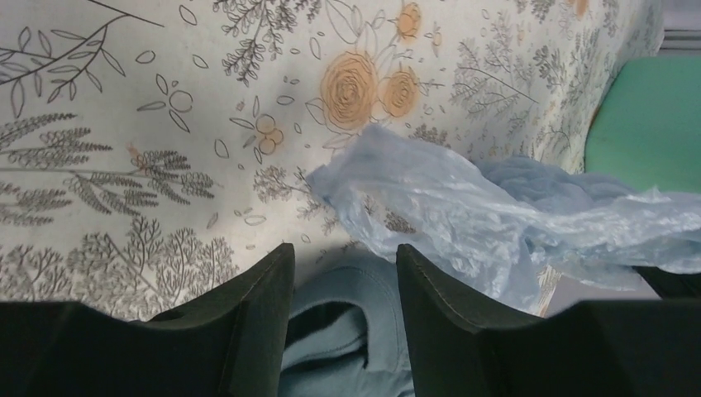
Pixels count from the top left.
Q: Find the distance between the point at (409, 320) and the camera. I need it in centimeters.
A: 12cm.
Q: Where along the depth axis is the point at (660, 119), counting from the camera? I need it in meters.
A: 0.47m.
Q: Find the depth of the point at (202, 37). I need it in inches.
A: 5in.
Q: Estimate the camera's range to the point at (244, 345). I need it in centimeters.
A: 8cm.
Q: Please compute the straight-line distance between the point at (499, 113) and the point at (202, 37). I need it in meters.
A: 0.26m.
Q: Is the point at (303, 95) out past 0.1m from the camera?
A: Yes.
